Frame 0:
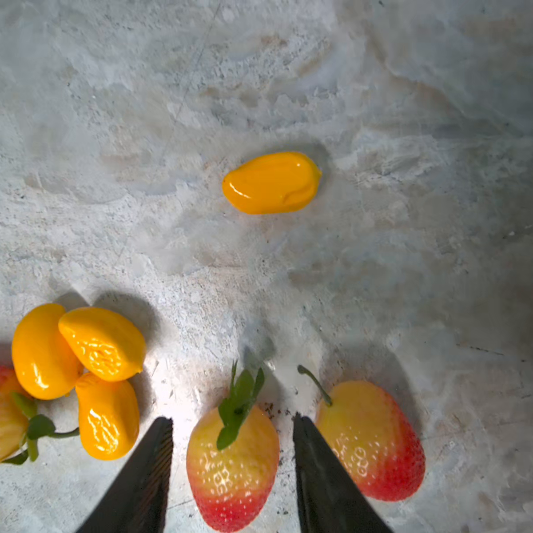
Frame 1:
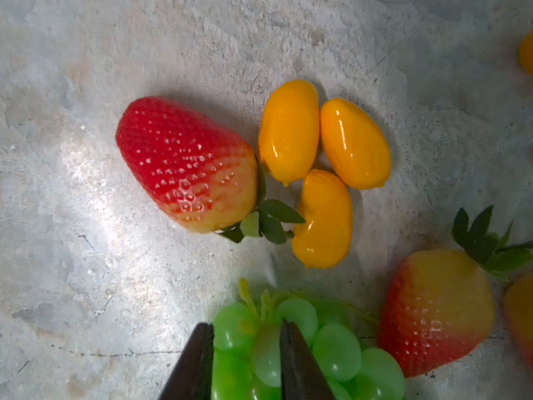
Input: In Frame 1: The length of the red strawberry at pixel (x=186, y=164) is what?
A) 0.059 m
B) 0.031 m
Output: A) 0.059 m
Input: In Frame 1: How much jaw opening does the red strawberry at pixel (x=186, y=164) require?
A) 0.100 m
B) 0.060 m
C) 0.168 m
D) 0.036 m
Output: D) 0.036 m
